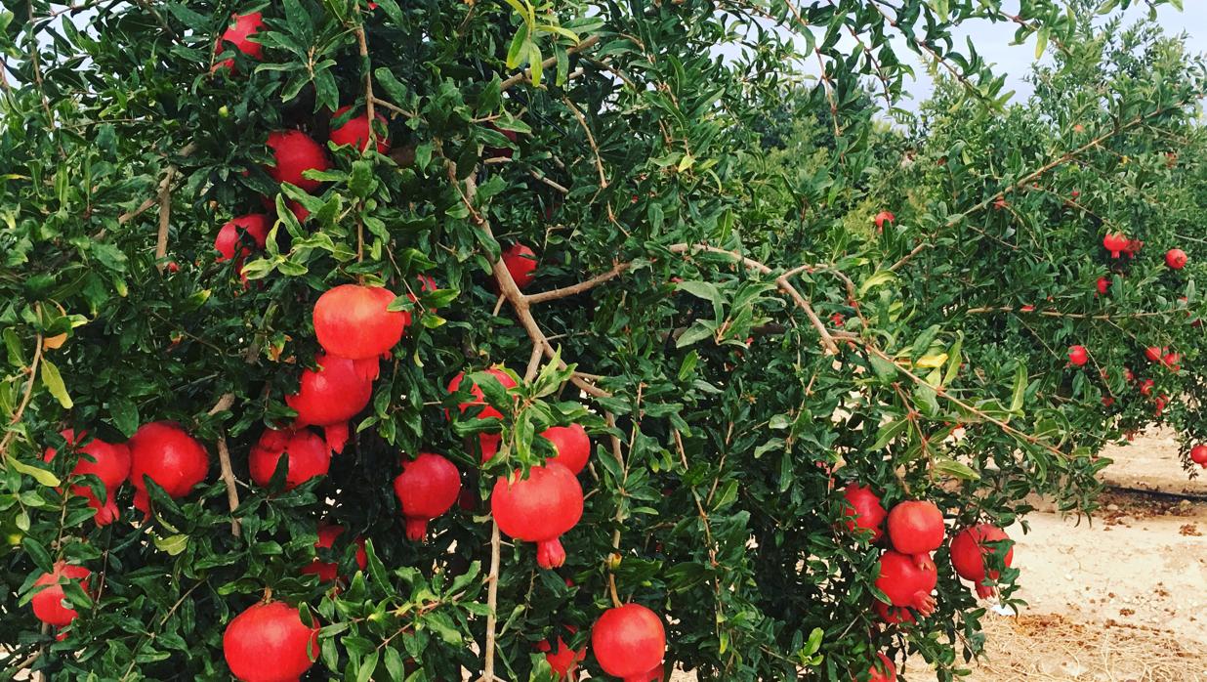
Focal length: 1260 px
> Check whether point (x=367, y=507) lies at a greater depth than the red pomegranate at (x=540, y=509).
Yes
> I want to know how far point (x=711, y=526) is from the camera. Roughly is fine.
Approx. 161 centimeters
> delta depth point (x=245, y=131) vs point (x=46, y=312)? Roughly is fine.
Approx. 22 centimeters
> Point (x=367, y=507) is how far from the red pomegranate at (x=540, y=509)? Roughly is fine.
Approx. 41 centimeters
